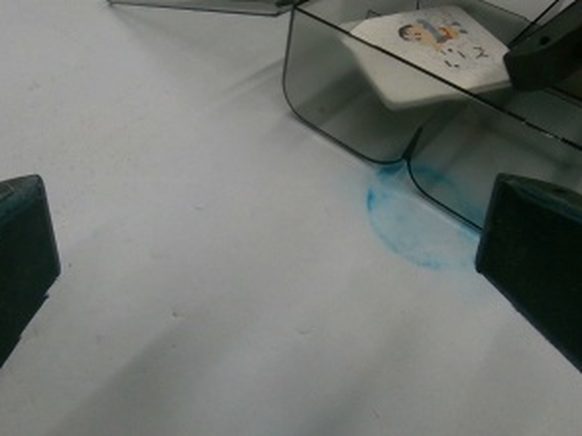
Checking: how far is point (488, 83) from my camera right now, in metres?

0.164 metres

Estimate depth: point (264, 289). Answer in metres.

0.132 metres

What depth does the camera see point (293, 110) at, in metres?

0.186 metres

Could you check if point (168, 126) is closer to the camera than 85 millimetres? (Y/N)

N

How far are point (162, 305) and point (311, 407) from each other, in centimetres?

5.0 centimetres

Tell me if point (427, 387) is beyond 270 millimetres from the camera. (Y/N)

N

